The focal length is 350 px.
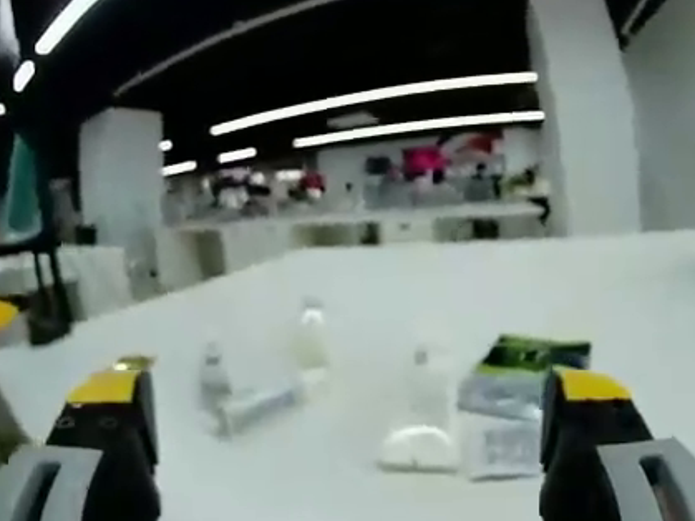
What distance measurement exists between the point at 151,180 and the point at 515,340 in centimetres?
515.8

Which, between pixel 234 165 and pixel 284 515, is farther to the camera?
pixel 234 165

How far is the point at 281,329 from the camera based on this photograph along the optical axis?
1.749ft

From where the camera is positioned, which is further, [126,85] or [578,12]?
[126,85]

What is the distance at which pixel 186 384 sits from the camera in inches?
14.41

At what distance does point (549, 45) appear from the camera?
2061 millimetres

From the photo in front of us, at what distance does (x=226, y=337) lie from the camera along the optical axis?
20.19 inches

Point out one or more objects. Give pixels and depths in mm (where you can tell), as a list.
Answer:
- smaller clear bottle [214,382]
- green-and-black pack [526,365]: 326 mm
- desk [652,307]
- tube [262,404]: 310 mm
- small white bottle [311,335]: 500 mm

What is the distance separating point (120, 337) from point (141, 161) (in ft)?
15.777

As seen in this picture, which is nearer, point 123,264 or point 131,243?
point 123,264

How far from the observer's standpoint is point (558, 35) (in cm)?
200.0

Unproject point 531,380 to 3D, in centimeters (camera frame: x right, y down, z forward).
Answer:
(17.8, 12.2, 29.7)

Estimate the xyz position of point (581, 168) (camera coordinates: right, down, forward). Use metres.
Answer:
(1.808, -0.663, 2.212)

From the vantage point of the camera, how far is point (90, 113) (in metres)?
3.927

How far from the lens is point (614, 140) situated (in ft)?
6.634

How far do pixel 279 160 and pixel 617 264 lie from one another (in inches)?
199.46

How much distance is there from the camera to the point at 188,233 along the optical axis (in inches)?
148.89

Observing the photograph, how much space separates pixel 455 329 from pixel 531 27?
317.5cm
